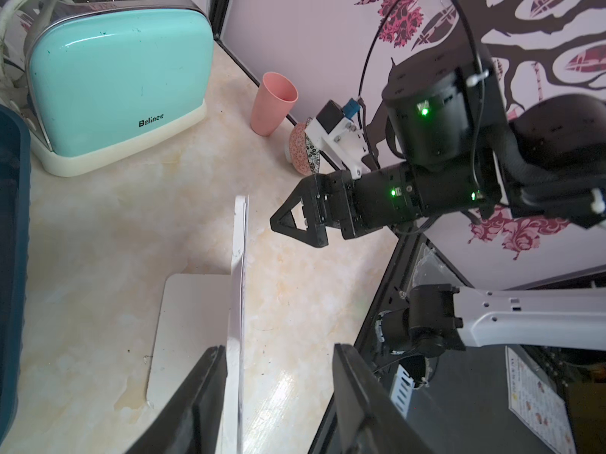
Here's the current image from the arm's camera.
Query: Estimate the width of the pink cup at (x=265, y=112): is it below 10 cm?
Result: yes
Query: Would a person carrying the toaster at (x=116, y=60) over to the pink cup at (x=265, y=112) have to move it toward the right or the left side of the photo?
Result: right
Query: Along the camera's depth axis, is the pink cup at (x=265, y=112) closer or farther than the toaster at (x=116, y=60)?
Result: farther
